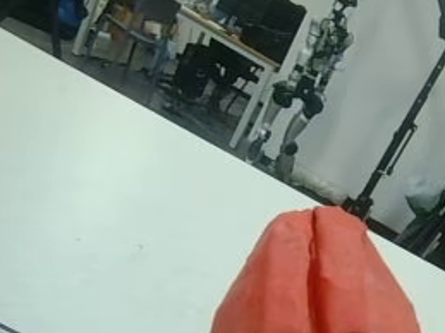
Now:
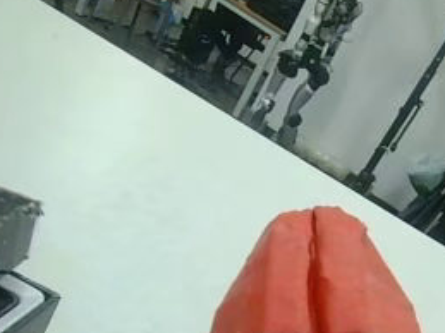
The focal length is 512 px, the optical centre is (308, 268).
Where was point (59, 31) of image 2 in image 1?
[64, 83]
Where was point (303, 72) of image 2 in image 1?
[297, 102]
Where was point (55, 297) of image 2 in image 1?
out of view
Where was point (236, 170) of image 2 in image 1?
[242, 213]
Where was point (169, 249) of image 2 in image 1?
[184, 303]
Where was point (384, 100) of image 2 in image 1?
[378, 125]
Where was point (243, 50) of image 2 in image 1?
[237, 82]
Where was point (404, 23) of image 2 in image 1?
[394, 50]
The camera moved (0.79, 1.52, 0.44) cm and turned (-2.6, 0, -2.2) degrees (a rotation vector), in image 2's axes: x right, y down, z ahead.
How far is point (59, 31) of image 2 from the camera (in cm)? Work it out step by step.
Same point in image 1: (64, 83)
Lens distortion: small
With the camera's turn undone = (64, 83) rotated by (2.6, 0, 2.2) degrees = (67, 47)
Disparity in y = 47 − 31 = 16 px
Pixels from centre = 47 − 268 = -221 px
Depth = (focal length × move down − pixels from centre × move ahead) / disparity = (512 × 1.52 − (-221) × 0.44) / 16 = (778.24 − (-97.24)) / 16 = 875.48 / 16 = 54.7 cm
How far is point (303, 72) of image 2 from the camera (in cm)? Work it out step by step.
Same point in image 1: (297, 102)
Lens distortion: small
With the camera's turn undone = (297, 102) rotated by (2.6, 0, 2.2) degrees = (304, 76)
Disparity in y = 76 − 72 = 4 px, too small to triangulate
Estimated depth ≈ 294.0 cm
